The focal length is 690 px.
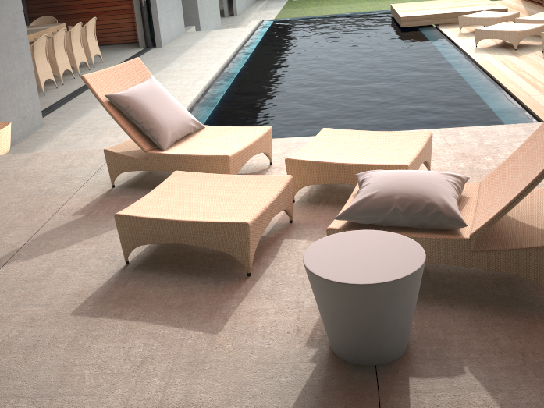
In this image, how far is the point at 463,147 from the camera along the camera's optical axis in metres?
5.14

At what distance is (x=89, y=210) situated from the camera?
4.58 m

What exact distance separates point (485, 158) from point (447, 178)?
1.61 m

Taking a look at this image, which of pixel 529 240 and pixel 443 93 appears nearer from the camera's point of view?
pixel 529 240

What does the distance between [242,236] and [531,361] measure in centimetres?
141

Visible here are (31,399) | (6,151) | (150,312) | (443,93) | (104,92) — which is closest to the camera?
(31,399)

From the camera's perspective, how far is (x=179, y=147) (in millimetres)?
4822

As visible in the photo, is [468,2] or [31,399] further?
[468,2]

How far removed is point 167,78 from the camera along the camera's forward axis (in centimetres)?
1050

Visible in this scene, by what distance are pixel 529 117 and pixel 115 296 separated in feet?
16.0

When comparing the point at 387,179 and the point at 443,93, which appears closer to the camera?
the point at 387,179

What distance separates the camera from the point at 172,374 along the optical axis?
2807 mm

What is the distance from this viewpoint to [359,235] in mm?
2918

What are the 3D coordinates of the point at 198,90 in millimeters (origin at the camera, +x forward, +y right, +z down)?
(9396, -1013, -1559)

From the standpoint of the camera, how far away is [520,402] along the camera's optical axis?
2484 mm

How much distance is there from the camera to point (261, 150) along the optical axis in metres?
4.91

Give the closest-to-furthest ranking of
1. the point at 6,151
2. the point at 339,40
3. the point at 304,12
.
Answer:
the point at 6,151
the point at 339,40
the point at 304,12

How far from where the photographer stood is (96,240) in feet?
13.4

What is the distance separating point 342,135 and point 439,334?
2.07 metres

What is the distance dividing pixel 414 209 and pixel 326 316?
732 mm

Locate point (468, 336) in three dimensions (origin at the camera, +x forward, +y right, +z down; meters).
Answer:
(2.88, 0.79, 0.53)

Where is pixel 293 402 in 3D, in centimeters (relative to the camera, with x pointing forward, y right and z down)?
(258, 8, 71)

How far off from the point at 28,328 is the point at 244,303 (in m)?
1.00
